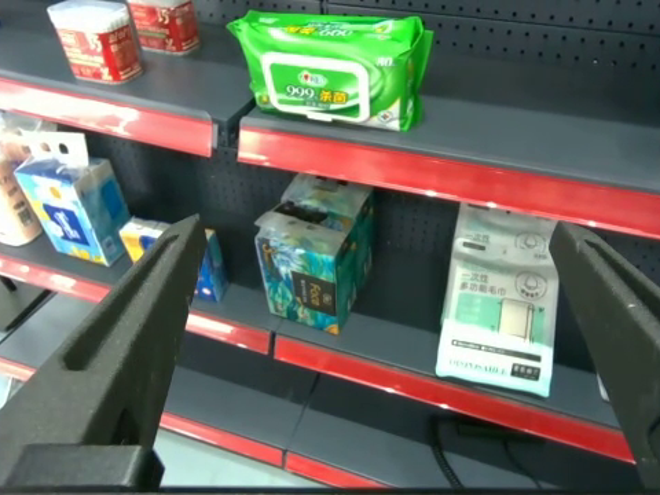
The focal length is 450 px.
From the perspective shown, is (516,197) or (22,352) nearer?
(516,197)

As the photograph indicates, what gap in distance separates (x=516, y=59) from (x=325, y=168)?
0.36 meters

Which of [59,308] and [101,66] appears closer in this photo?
[101,66]

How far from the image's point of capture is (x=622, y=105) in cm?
53.6

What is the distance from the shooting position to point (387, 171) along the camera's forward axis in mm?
474

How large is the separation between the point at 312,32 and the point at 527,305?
1.690ft

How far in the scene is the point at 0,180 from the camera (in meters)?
0.85

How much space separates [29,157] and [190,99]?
1.562 ft

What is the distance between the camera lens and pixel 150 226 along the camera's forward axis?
763 millimetres

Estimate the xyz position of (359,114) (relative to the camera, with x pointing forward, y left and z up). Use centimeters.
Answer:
(47.9, -3.3, 14.0)

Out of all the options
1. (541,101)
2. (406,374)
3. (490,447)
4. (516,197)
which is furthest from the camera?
(490,447)

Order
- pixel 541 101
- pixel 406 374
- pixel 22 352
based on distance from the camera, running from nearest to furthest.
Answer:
pixel 541 101
pixel 406 374
pixel 22 352

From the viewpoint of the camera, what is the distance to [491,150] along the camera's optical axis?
456mm

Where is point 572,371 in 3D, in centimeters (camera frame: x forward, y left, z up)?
(71.6, -40.0, -20.5)

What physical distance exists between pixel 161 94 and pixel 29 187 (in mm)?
429

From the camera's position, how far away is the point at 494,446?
0.97 meters

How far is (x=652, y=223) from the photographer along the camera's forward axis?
0.41 m

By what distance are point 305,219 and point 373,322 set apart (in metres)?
0.23

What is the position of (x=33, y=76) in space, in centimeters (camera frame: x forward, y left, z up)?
(58.3, 37.2, 21.6)

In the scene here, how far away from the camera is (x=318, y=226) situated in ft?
2.21

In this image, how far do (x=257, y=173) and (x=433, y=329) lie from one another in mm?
447

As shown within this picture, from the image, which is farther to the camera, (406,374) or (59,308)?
(59,308)

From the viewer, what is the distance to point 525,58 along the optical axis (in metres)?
0.63
